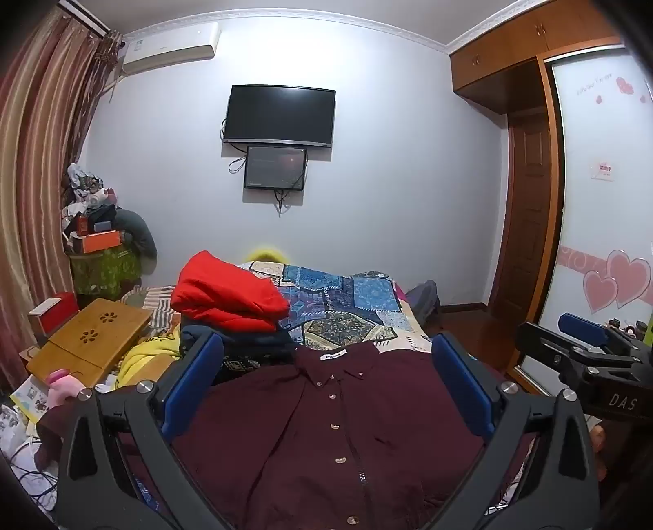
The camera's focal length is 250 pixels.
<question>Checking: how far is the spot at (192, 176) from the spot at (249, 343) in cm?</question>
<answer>147.5</answer>
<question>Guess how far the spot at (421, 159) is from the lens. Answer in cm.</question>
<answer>172.1</answer>
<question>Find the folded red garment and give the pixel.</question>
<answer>(229, 294)</answer>
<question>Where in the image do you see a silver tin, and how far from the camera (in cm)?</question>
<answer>silver tin not found</answer>
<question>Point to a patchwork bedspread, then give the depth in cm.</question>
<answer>(347, 297), 97.2 centimeters</answer>
